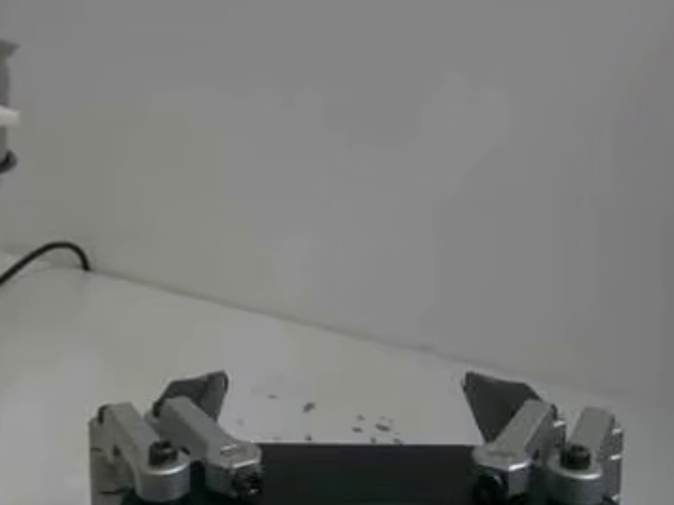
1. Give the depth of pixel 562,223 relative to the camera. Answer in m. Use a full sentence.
Pixel 562,223 is at a depth of 0.536 m.
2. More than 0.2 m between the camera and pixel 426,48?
yes
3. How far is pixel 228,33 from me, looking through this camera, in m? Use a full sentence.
The camera sees pixel 228,33 at a depth of 0.571 m.
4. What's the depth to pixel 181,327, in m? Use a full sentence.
The z-distance from the camera to pixel 181,327 is 0.550 m.
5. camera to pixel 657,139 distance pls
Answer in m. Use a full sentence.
Looking through the camera, pixel 657,139 is about 0.504 m away.
